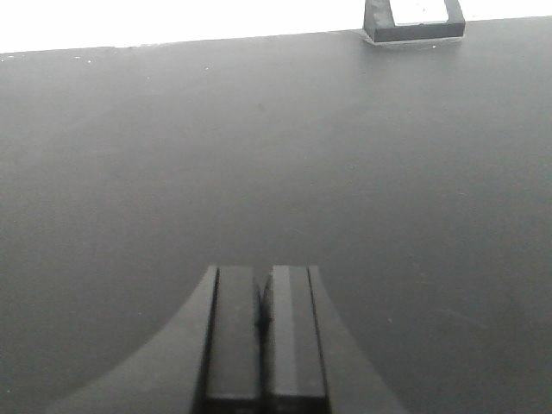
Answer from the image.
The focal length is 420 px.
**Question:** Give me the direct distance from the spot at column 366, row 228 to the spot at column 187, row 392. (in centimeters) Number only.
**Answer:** 28.7

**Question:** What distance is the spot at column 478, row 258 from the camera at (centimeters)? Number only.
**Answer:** 30.1

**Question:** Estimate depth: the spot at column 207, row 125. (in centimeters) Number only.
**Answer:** 51.3

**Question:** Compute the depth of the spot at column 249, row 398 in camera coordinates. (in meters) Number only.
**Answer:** 0.074

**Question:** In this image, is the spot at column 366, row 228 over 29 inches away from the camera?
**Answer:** nope

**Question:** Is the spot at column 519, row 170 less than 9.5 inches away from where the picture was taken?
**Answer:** nope

